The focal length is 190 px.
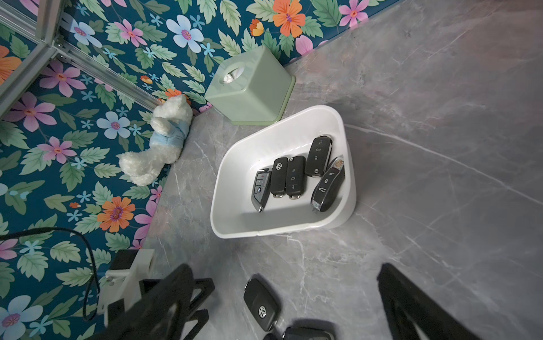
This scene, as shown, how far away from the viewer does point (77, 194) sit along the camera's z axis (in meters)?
0.565

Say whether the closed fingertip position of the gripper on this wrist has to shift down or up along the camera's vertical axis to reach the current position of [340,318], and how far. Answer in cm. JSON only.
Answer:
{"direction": "down", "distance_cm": 11.2}

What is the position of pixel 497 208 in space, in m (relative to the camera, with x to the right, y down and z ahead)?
(0.204, 0.038, 0.178)

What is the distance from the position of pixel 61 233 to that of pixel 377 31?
0.902 m

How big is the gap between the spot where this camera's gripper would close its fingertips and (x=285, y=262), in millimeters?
207

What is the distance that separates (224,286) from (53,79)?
0.745 m

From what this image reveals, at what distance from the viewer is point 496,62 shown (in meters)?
0.221

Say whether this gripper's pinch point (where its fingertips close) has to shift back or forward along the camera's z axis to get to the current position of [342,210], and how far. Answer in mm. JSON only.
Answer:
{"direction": "forward", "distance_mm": 105}

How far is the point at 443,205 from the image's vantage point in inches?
7.97

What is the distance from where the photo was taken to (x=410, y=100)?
0.263m

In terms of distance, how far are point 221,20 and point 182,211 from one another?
1.497 feet

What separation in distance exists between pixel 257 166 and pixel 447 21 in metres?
0.368

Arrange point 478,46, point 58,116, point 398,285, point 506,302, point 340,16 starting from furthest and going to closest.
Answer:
point 58,116, point 340,16, point 478,46, point 506,302, point 398,285

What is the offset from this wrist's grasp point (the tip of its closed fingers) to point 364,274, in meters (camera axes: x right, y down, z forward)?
(0.098, 0.067, 0.125)

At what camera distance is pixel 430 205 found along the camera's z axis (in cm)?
20.8

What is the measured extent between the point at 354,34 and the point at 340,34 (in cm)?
4.3

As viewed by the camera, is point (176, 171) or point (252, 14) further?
point (176, 171)

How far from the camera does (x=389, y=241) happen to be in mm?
218

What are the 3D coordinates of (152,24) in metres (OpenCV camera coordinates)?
(-0.323, -0.332, 0.480)

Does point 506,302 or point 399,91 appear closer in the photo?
point 506,302

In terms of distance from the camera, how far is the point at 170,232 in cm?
51.3

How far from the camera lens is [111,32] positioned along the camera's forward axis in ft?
1.681

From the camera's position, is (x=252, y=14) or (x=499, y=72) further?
(x=252, y=14)

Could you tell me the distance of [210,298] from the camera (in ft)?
1.132

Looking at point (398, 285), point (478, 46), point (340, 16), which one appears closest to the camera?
point (398, 285)

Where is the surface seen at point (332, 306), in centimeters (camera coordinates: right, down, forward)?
(6.3, 15.7, 22.8)

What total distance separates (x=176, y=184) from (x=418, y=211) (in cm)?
61.4
